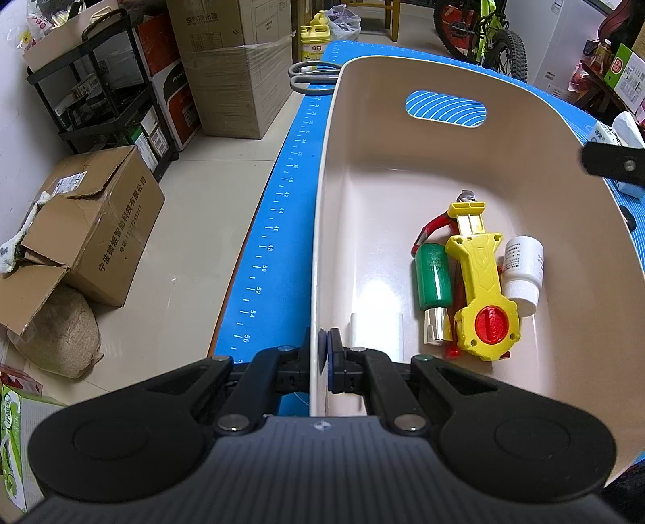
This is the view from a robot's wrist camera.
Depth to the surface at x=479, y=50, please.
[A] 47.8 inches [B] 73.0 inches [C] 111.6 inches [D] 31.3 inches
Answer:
[D]
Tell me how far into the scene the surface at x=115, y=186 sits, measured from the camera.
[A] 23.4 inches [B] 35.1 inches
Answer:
[A]
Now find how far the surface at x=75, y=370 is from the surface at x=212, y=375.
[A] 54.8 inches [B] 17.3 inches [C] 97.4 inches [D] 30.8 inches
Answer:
[D]
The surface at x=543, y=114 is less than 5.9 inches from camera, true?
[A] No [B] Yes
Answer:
[A]
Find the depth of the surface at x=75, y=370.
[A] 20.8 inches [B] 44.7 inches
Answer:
[A]
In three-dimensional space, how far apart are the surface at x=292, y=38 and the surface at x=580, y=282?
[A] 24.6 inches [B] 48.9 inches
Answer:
[B]
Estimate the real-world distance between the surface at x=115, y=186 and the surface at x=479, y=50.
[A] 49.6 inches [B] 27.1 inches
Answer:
[A]
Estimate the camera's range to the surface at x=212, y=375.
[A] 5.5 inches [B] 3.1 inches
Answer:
[B]
